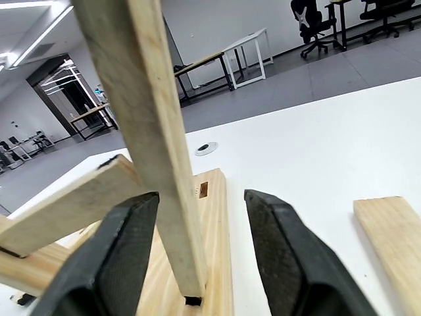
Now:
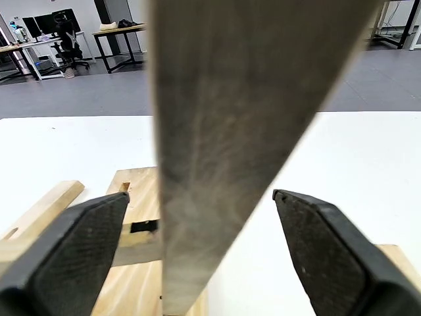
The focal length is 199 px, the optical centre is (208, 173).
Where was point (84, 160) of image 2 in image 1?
hidden
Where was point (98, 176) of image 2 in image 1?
hidden
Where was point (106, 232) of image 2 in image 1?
on the gripper
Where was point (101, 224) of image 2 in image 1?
on the gripper
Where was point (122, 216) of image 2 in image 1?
on the gripper
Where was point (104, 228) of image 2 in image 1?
on the gripper
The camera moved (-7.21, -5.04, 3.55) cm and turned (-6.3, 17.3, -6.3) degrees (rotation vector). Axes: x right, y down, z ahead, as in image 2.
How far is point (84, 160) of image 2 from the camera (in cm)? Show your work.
Match in image 1: hidden, so can't triangulate
Depth ~ 35.2 cm
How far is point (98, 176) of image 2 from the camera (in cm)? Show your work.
Match in image 1: hidden, so can't triangulate
Depth ~ 31.6 cm
